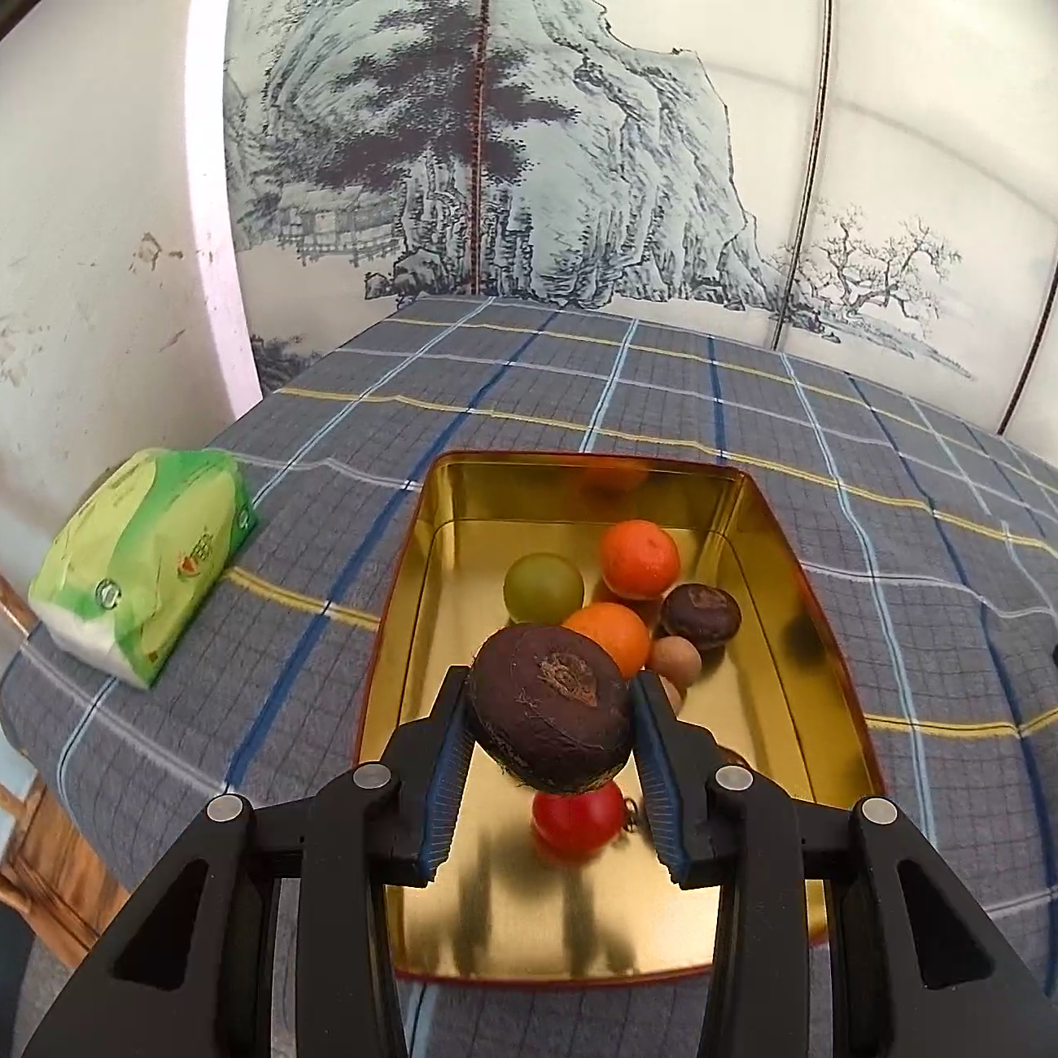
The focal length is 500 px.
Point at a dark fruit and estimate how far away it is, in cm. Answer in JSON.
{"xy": [546, 692], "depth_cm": 9.8}
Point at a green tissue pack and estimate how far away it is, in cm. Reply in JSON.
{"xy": [139, 556], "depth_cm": 18.6}
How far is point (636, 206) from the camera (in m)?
0.606
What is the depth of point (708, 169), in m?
0.545
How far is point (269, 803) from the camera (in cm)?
16.2
